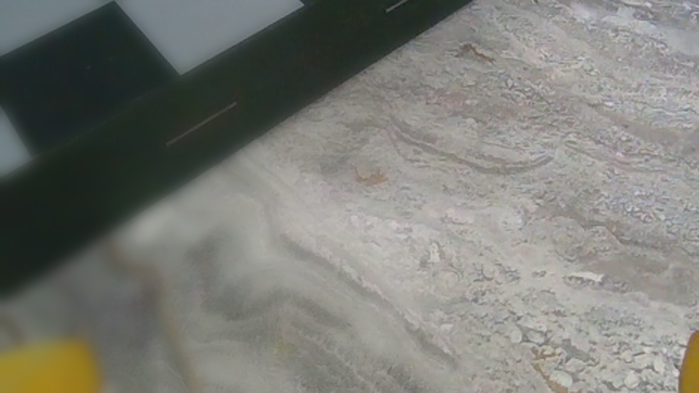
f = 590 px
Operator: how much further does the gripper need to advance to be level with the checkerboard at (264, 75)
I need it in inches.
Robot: approx. 3.7 inches
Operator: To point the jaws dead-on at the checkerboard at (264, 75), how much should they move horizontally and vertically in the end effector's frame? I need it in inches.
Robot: 1.4 inches to the left and 0.7 inches up
